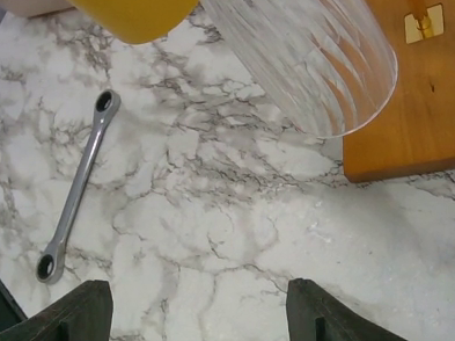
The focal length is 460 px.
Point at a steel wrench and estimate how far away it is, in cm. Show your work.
Position in the image: (50, 263)
Edges: (44, 282), (110, 90)
Size in pixels = sqrt((110 - 44)^2 + (282 - 90)^2) = 203 px
True size ≈ 23.2 cm
Distance = focal length * true size / size in pixels = 460 * 23.2 / 203 = 52.6 cm
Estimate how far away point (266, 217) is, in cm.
37.5
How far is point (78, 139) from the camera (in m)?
0.553
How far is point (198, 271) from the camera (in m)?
0.399
